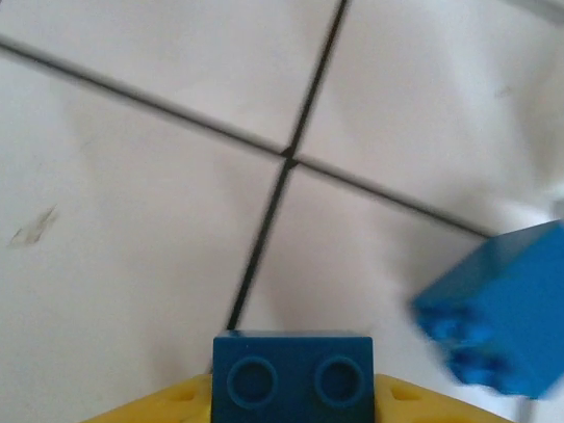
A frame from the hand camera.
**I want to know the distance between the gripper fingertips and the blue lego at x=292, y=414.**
13 millimetres

